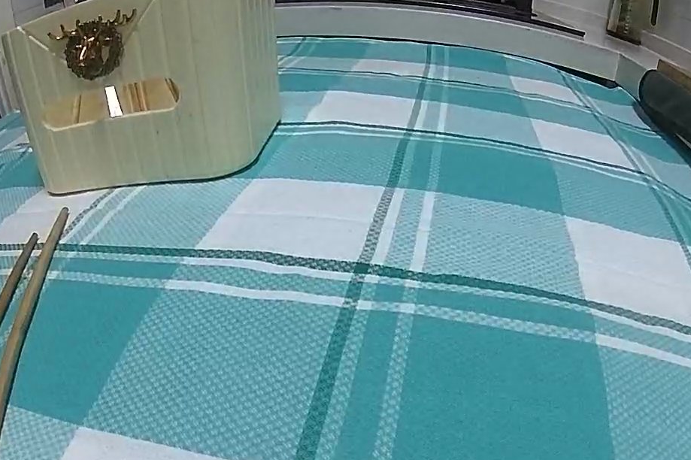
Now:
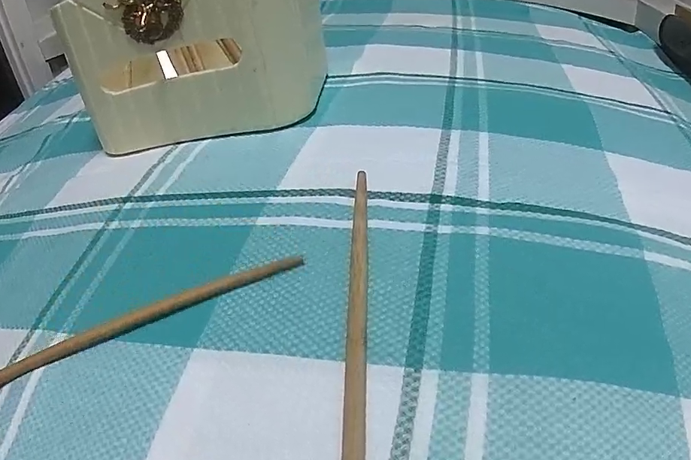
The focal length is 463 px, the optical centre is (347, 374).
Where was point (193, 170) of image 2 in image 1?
[120, 220]
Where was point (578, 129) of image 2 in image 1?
[538, 191]
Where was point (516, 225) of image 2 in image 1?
[447, 302]
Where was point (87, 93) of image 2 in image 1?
[30, 127]
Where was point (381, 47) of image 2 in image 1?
[342, 94]
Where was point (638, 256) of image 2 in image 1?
[589, 340]
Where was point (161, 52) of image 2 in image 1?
[108, 88]
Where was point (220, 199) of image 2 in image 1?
[137, 255]
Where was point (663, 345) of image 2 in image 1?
[606, 450]
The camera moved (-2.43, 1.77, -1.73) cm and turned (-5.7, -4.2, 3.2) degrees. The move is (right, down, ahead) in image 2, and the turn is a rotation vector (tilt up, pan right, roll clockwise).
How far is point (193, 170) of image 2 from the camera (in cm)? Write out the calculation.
Match in image 1: (120, 220)
Lens distortion: too large to triangulate
Depth by eye ≈ 23.8 cm
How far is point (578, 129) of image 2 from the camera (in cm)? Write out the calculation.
Match in image 1: (538, 191)
Lens distortion: too large to triangulate
Depth by eye ≈ 23.5 cm
